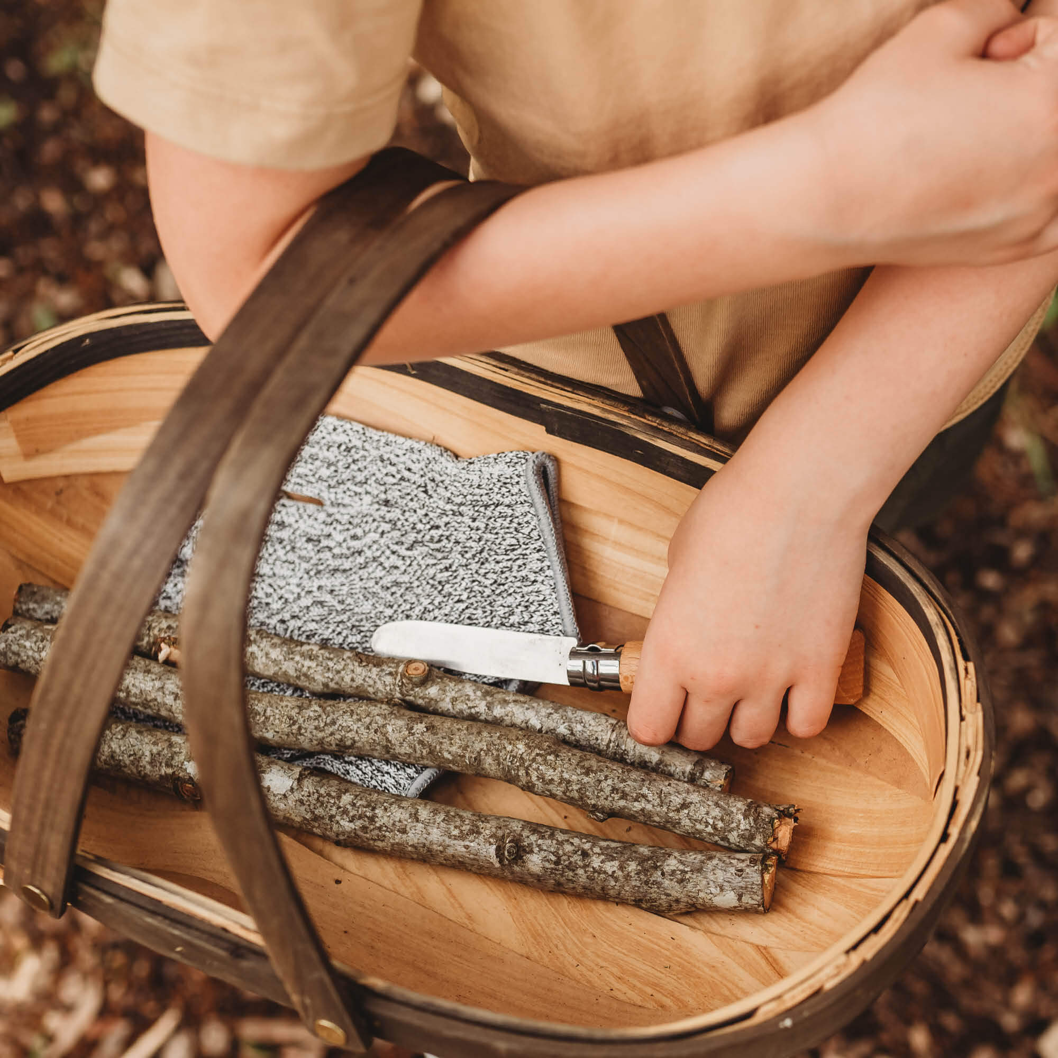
distance camera the wooden knife handle near (840, 694) -> About 0.455 m.
The stick near (452, 830) is how far from the camera? -> About 0.459 m.
Are the camera and point (169, 3) separated by more than 0.6 m? -> Nope.
Which of these two is further from the camera: point (511, 720), point (723, 13)? -> Point (511, 720).
I'm wondering how far point (511, 720) is from the stick near (452, 830). -> About 0.046 m.
